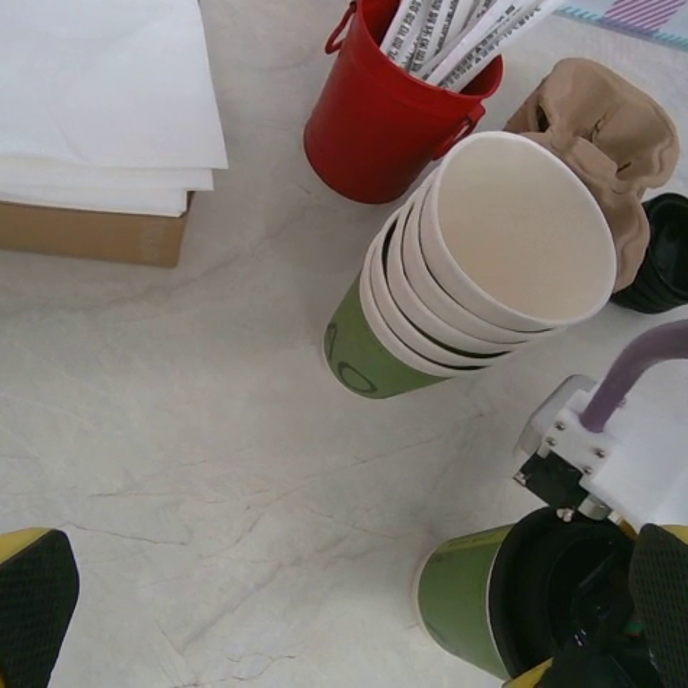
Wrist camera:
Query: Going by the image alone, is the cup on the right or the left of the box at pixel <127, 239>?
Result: right
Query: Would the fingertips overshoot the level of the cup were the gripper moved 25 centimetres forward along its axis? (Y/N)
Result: Y
